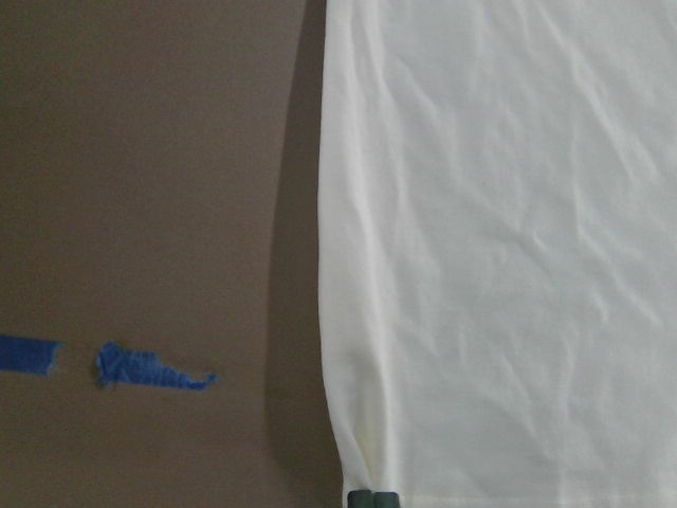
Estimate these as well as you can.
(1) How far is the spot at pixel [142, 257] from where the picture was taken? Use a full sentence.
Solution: The camera is separated from the spot at pixel [142, 257] by 162 mm.
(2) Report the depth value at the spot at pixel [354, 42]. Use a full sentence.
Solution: The picture puts the spot at pixel [354, 42] at a depth of 194 mm.
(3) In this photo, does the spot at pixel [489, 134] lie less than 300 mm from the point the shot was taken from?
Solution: yes
